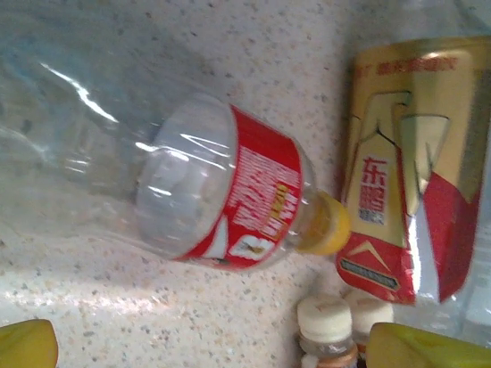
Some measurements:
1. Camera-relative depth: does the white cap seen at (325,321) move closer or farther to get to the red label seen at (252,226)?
Closer.
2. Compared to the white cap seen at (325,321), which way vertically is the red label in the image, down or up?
Up.
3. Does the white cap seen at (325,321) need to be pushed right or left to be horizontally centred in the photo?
Left.
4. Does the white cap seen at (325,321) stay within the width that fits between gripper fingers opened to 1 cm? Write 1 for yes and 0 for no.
0
